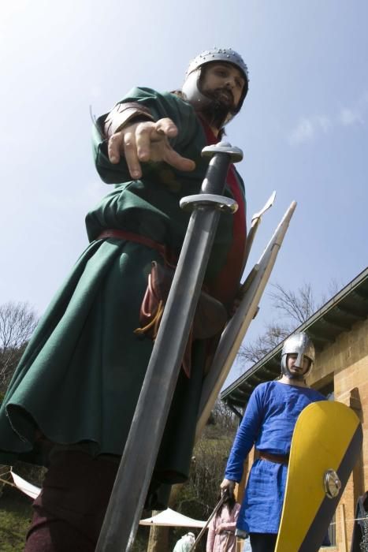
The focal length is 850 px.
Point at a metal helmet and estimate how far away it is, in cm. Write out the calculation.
Pixel: (196, 76)
Edge pixels: (186, 97), (240, 55)
Span in the image = sqrt((240 - 186)^2 + (97 - 55)^2) = 68 px
Actual span: about 26.4 cm
Distance from the camera = focal length * actual span / span in the image = 850 * 26.4 / 68 = 330.0 cm
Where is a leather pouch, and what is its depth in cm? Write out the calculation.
Pixel: (156, 307)
Edge pixels: (146, 290), (217, 333)
Span in the image = sqrt((217 - 146)^2 + (333 - 290)^2) = 83 px
Actual span: about 26.3 cm
Distance from the camera = focal length * actual span / span in the image = 850 * 26.3 / 83 = 269.3 cm
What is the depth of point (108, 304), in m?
2.66
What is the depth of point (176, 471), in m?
2.62
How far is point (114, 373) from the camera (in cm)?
253.6
